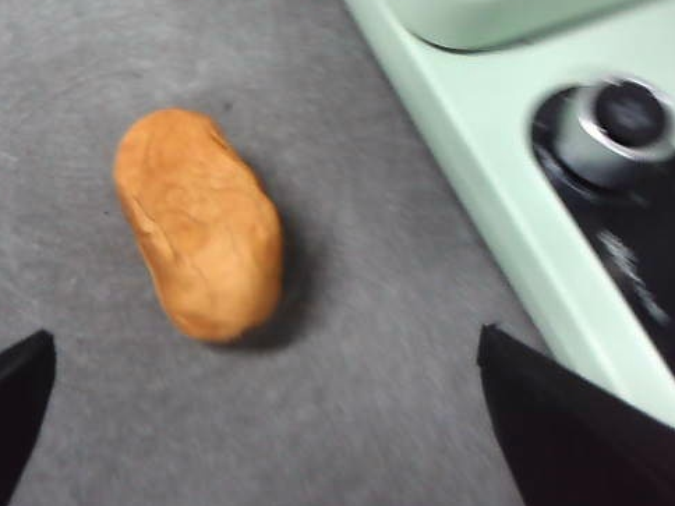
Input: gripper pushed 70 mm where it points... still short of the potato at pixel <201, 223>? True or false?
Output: True
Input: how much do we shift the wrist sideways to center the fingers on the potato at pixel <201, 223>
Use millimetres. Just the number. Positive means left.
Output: +23
